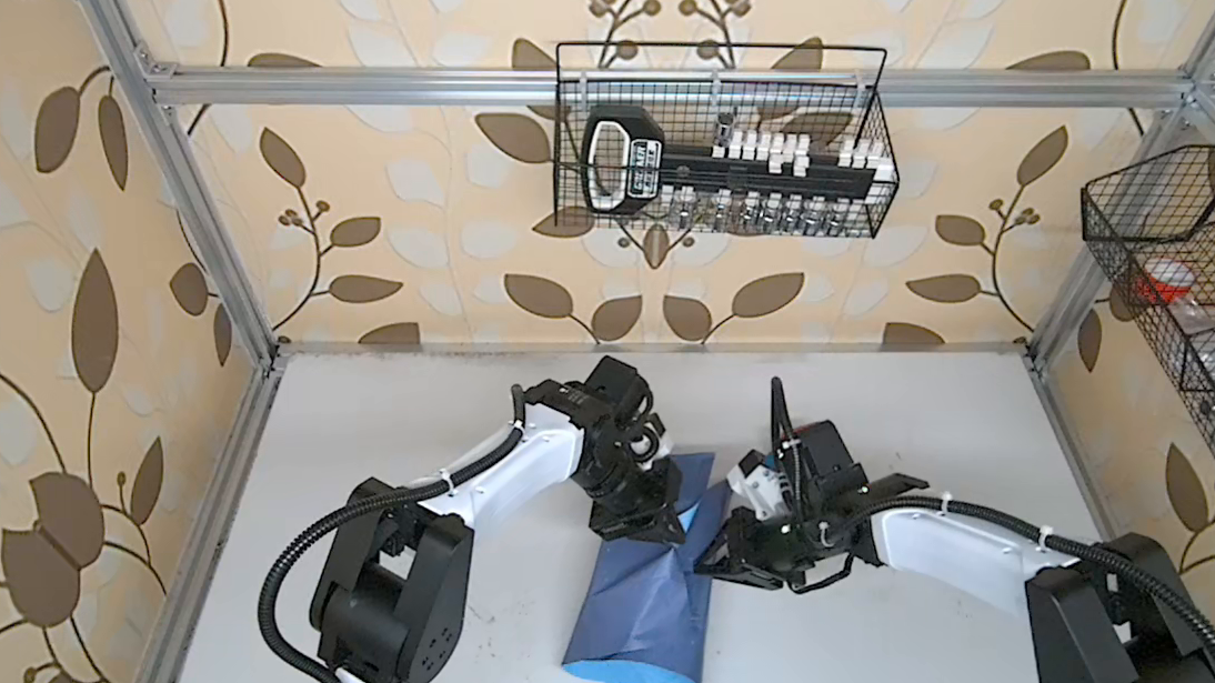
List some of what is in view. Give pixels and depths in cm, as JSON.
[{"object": "red capped clear container", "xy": [1166, 279], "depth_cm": 82.0}, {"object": "black socket wrench set", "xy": [747, 181], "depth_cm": 84.7}]
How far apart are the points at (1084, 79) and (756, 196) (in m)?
0.41
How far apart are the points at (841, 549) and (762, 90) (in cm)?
52.9
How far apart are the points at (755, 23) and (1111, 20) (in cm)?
38.6
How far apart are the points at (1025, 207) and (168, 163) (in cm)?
108.5
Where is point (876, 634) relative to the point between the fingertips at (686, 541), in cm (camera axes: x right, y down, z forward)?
21.1, 10.4, -0.4
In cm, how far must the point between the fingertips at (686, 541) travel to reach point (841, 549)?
23.8
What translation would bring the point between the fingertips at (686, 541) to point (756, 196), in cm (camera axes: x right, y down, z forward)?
7.2, -37.7, -3.6
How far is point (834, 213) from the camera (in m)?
0.89
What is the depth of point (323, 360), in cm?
121.8
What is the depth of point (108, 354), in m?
0.90
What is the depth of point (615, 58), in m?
0.92
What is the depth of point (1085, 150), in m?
1.01
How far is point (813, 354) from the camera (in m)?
1.22
